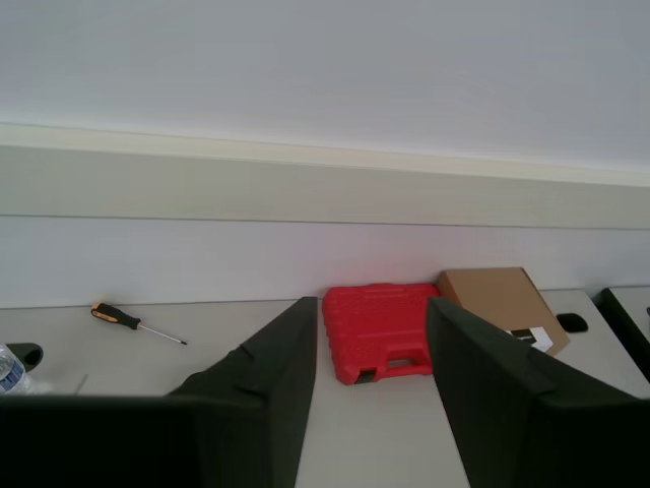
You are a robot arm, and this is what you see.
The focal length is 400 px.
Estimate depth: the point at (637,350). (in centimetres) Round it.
88 cm
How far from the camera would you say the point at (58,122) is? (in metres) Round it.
0.49 m
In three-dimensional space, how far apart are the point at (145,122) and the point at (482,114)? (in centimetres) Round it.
47 cm
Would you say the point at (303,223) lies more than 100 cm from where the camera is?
No
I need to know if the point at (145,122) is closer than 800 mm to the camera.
Yes
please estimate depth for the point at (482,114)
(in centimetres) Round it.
59 cm
